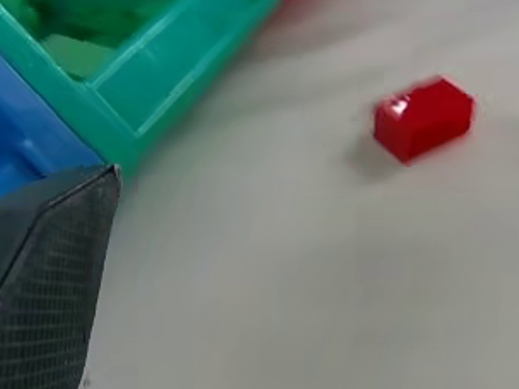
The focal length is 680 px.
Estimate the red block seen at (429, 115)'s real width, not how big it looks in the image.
About 2 centimeters across.
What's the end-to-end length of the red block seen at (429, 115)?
About 4 centimeters, I think.
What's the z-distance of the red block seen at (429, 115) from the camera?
23 centimeters from the camera.
